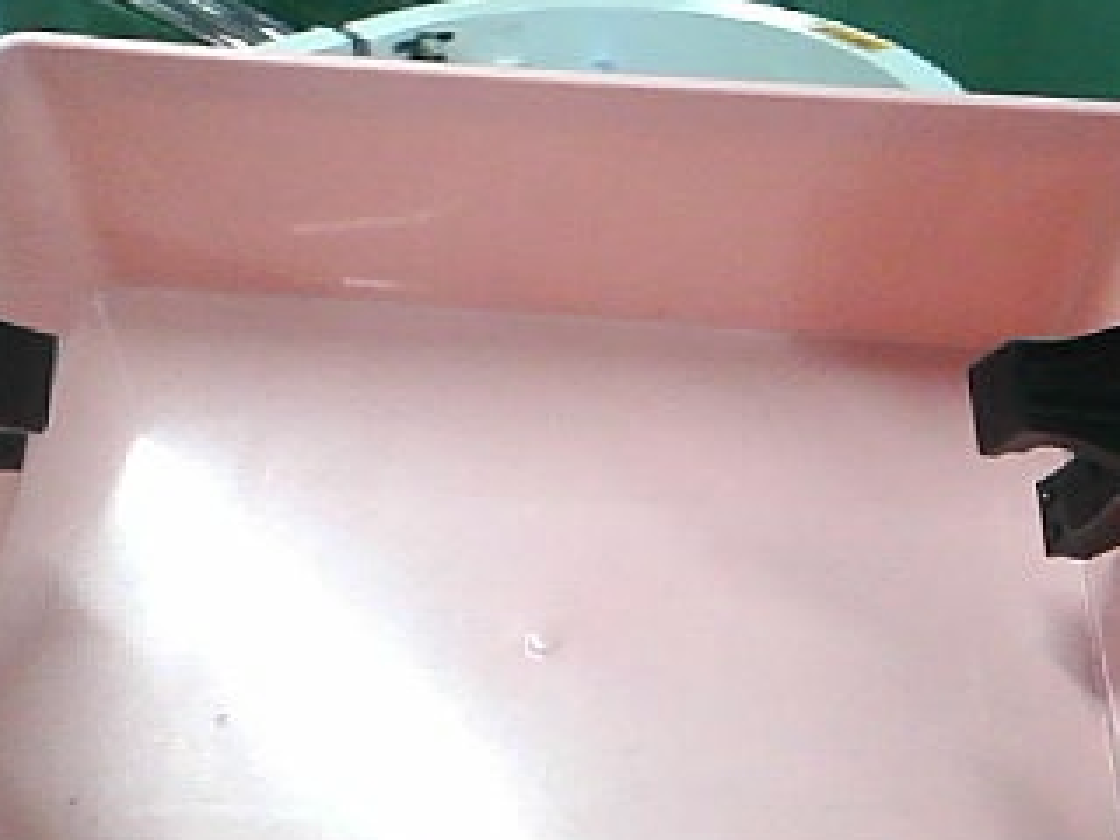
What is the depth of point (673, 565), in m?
0.478
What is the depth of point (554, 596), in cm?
47.0
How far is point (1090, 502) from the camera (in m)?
0.433
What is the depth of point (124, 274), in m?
0.520
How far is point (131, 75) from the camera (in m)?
0.460
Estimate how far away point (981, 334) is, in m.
0.526
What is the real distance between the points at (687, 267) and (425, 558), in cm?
11.6
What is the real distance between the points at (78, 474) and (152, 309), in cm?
5.8
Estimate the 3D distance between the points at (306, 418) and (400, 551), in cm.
5.3
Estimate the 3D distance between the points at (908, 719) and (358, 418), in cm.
17.8
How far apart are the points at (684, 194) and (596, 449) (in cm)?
7.9
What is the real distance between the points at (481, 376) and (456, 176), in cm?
6.5
